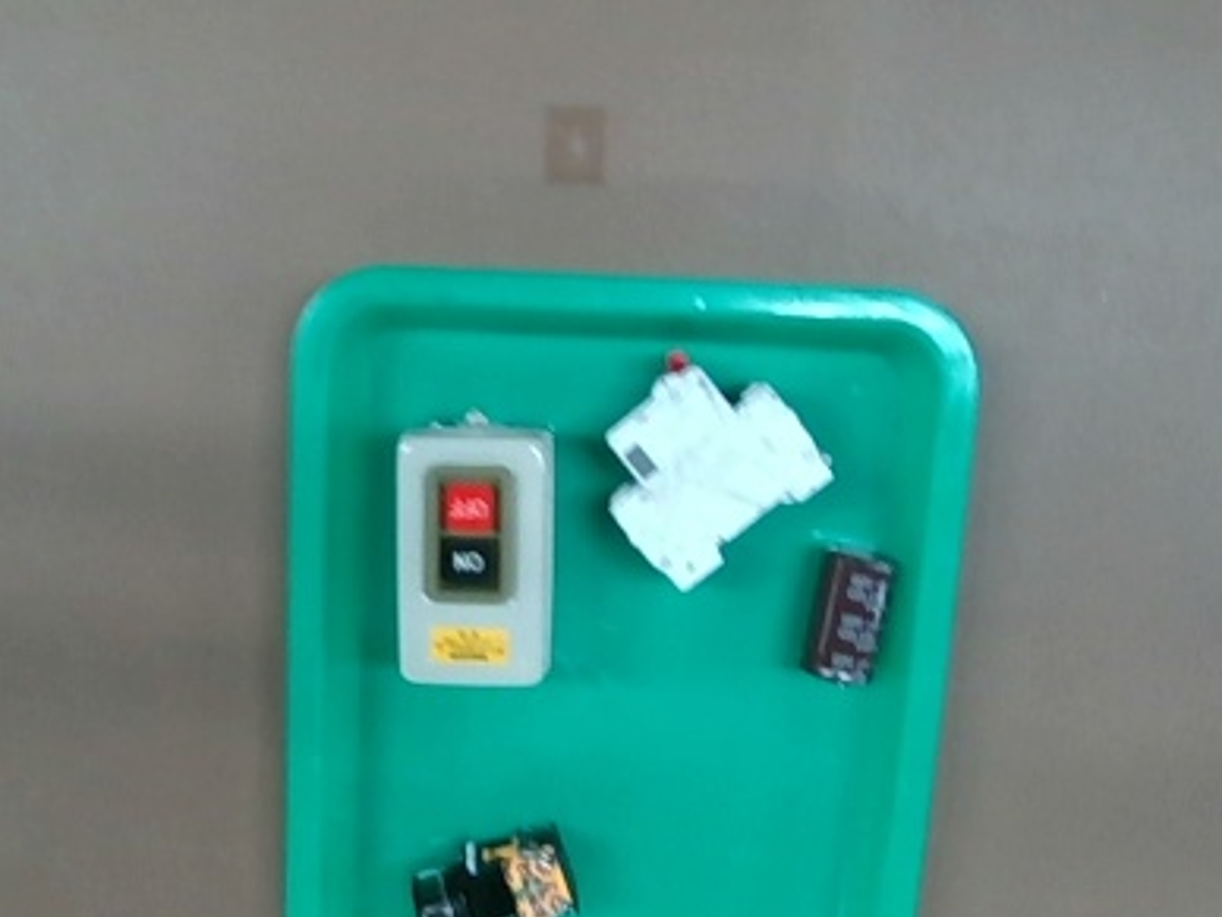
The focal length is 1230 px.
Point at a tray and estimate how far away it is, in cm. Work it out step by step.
Pixel: (741, 798)
Endpoints: (290, 652), (944, 689)
Span in pixels = √((944 − 290)² + (689 − 652)²) = 655 px
Physical span ≈ 25.8 cm
Distance from the camera = focal length × physical span / span in pixels = 1230 × 25.8 / 655 = 48.4 cm
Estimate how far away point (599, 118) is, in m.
0.468
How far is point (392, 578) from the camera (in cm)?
50.5
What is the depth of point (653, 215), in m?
0.474
